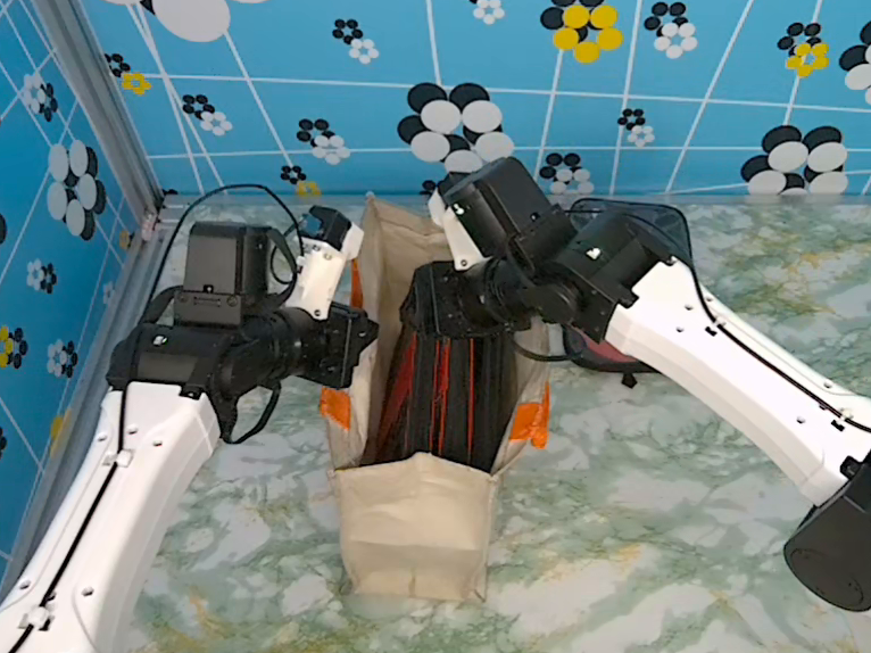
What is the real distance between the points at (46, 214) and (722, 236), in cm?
88.7
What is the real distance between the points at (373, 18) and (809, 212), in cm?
67.3
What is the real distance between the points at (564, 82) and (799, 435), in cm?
70.2
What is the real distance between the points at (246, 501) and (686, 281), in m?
0.603
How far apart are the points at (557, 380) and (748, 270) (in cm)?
32.5
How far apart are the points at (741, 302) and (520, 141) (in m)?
0.380
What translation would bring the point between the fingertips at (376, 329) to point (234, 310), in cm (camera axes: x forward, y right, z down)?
-20.1, -7.3, -2.7
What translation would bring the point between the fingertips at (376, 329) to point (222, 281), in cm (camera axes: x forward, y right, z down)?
-20.2, -8.2, -4.7
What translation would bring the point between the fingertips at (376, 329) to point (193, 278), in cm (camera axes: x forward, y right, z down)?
-20.0, -10.3, -5.0
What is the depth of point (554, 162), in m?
1.233
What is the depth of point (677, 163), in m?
1.229
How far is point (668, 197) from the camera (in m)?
1.274
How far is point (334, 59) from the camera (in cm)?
109.2
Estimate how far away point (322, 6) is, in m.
1.032
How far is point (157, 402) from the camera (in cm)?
52.2
